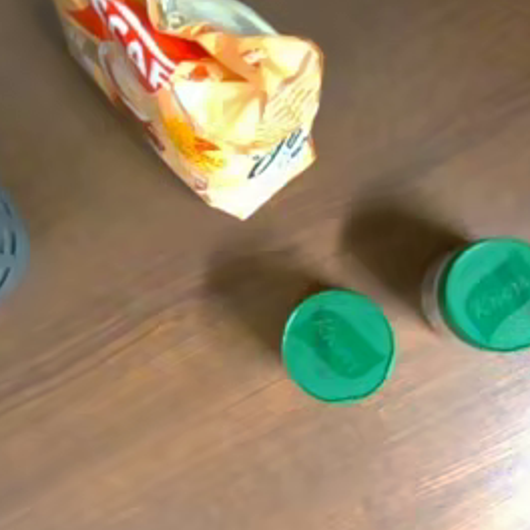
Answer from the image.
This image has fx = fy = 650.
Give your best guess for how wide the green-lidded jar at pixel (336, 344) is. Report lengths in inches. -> approximately 2.5 inches
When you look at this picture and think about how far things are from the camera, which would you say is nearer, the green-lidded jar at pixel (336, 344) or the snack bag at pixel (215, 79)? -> the snack bag
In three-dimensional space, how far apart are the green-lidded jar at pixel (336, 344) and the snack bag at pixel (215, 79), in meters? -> approximately 0.168 meters
